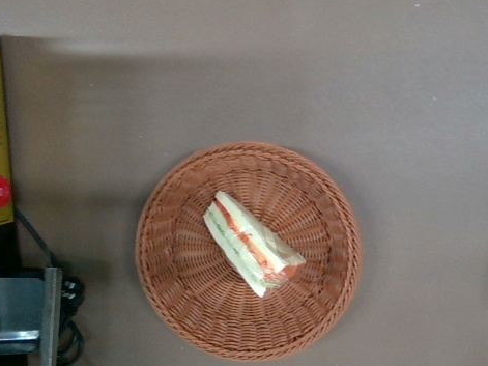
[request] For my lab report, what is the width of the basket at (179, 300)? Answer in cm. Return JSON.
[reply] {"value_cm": 29.3}
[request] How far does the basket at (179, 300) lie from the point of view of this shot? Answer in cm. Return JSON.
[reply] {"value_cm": 56.3}
